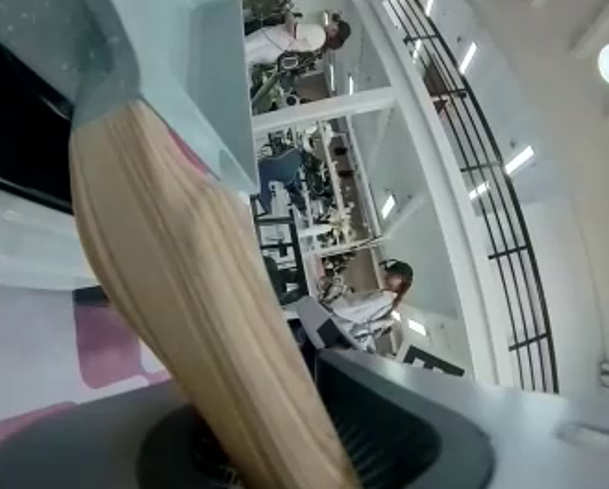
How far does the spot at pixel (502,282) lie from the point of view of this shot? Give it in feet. 10.6
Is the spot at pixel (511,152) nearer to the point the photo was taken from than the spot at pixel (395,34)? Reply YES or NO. NO
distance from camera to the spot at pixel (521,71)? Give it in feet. 12.1
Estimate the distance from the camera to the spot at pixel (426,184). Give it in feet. 11.4
